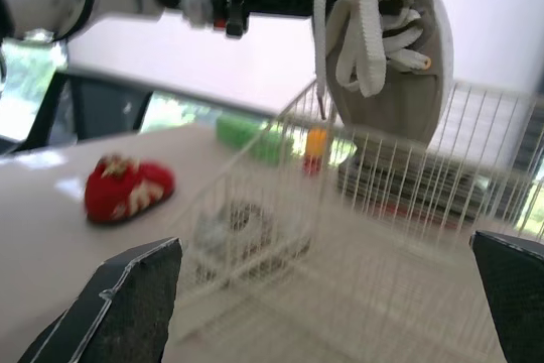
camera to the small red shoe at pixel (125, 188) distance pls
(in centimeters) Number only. 46.4
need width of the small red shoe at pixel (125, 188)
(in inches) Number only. 2.8
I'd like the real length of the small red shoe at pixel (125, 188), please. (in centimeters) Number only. 10.5
